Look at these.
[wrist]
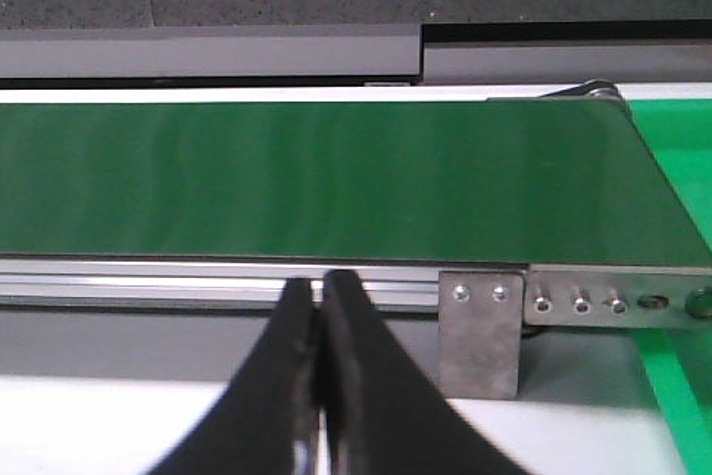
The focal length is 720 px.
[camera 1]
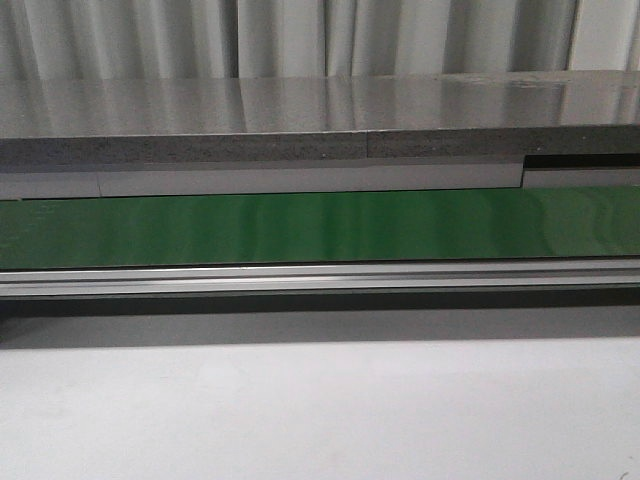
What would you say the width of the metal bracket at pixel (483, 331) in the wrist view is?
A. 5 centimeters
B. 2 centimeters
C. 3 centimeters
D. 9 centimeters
C.
